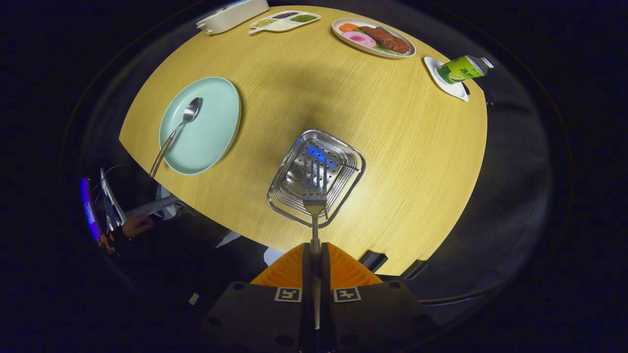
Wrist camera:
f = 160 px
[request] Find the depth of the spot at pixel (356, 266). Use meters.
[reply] Looks like 0.094 m.
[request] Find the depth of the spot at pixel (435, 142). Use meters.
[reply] Looks like 0.242 m.
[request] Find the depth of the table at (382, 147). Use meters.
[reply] Looks like 0.245 m.
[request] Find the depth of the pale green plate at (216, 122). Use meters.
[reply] Looks like 0.227 m.
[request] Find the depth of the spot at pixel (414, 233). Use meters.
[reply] Looks like 0.275 m.
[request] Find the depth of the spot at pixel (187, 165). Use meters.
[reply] Looks like 0.237 m.
